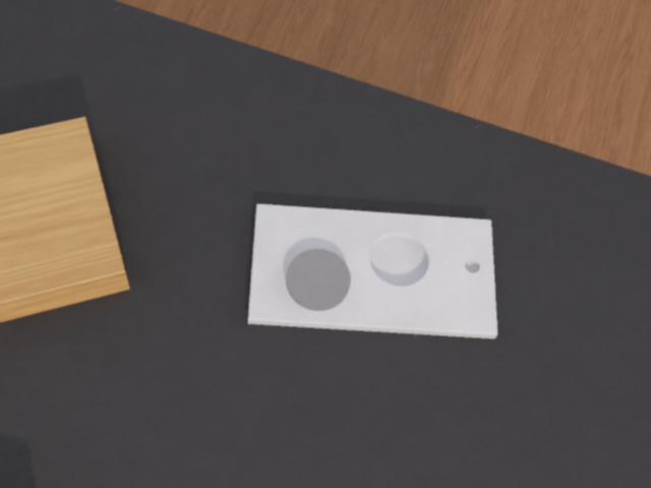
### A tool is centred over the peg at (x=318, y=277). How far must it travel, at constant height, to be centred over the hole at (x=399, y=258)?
About 0.06m

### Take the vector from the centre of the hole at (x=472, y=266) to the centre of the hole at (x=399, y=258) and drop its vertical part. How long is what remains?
About 0.05m

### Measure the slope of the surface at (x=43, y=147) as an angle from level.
About 0°

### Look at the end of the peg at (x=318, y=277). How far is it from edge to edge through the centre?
About 0.04m

